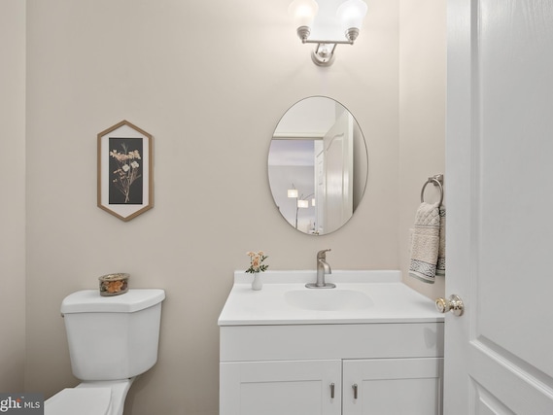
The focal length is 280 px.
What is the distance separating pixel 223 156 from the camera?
149 cm

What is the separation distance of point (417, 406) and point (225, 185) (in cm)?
122

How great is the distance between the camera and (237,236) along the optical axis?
1491 millimetres

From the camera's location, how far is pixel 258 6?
1.49 metres

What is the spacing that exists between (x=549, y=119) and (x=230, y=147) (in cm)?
123

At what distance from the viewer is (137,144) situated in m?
1.47

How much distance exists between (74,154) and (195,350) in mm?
1171

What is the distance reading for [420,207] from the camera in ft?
3.84

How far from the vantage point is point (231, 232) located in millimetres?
1490

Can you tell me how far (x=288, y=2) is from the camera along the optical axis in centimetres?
149

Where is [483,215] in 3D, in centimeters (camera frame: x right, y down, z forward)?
(53, 2, 71)

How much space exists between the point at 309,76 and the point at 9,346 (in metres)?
1.97

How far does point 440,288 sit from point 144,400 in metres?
1.52

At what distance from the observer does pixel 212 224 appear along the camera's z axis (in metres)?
1.49

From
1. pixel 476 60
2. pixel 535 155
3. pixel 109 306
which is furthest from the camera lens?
pixel 109 306

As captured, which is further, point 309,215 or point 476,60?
point 309,215

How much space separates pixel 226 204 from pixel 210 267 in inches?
13.2

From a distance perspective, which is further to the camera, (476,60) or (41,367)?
(41,367)

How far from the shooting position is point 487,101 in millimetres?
698

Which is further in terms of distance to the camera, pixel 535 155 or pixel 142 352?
pixel 142 352

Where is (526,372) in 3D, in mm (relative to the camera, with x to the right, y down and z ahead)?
(538, 356, 592)

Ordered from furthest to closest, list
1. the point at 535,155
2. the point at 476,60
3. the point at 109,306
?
the point at 109,306 → the point at 476,60 → the point at 535,155

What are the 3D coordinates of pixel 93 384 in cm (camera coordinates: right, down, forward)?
(-81, 79, 130)
